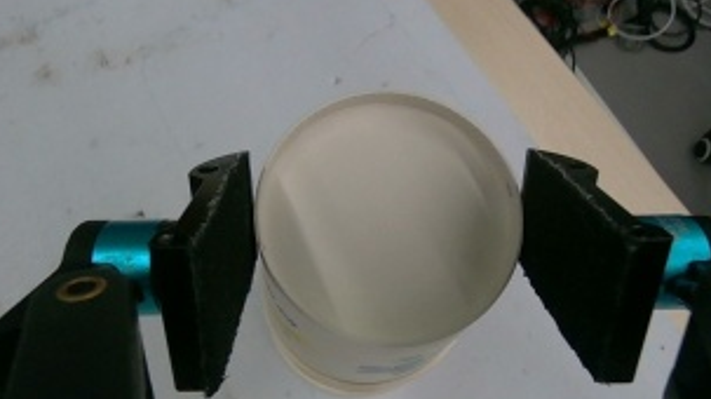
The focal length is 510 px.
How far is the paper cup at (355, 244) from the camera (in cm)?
10.7
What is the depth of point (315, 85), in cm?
34.9
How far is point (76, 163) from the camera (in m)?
0.323
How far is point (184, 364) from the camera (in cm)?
8.3
